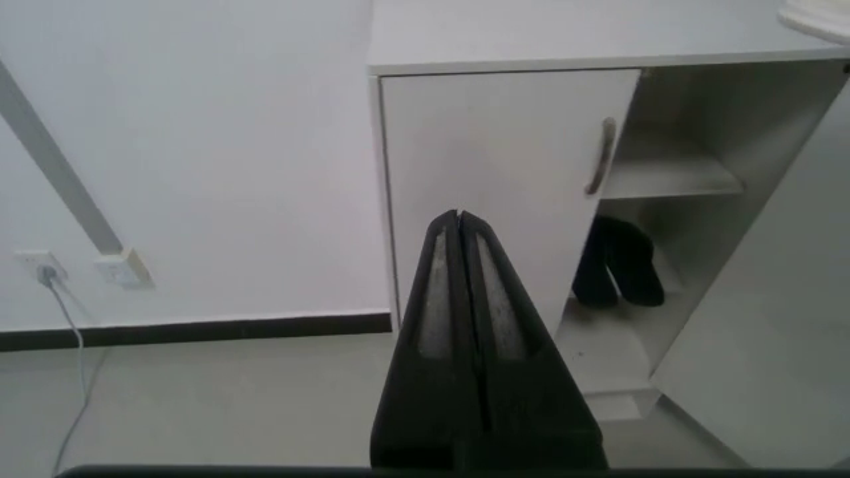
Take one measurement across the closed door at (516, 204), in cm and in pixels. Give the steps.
True size ≈ 27.2 cm
Endpoints: (392, 208), (598, 202)
Size in the image = sqrt((598 - 392)^2 + (208 - 202)^2) = 206 px
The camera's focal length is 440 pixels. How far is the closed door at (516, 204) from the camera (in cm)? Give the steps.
Distance = focal length * true size / size in the image = 440 * 27.2 / 206 = 58.1 cm
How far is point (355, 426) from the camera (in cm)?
105.4
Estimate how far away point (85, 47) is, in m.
0.704
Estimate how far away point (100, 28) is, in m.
0.688
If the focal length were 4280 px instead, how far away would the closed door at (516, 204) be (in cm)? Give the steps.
Distance = focal length * true size / size in the image = 4280 * 27.2 / 206 = 565.1 cm
